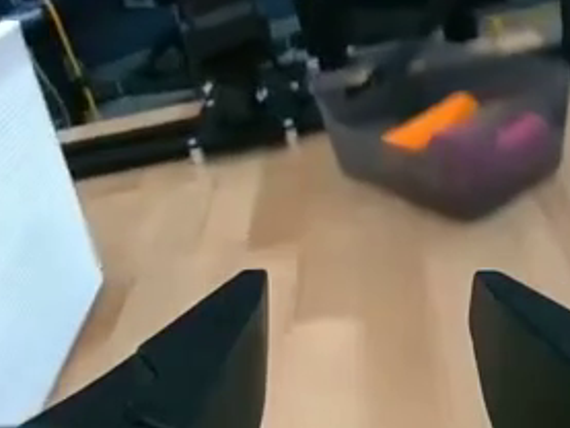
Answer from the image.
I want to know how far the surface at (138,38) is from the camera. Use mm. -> ~2269 millimeters.
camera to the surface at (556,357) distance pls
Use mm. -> ~76 millimeters.
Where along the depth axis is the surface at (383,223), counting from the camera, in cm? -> ~65.3 centimeters.
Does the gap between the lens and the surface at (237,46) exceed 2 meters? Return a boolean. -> False
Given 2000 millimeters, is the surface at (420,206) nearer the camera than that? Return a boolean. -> True
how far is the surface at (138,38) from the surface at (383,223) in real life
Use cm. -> ~182.8 centimeters.
